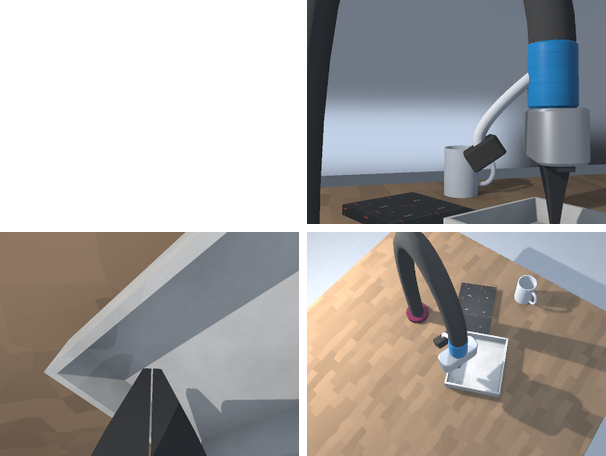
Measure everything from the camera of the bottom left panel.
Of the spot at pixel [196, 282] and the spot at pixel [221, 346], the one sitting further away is the spot at pixel [221, 346].
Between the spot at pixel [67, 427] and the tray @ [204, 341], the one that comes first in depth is the tray @ [204, 341].
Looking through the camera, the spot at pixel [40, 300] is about 5.6 inches away.
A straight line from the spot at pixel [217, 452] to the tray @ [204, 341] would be 5.4 inches long.
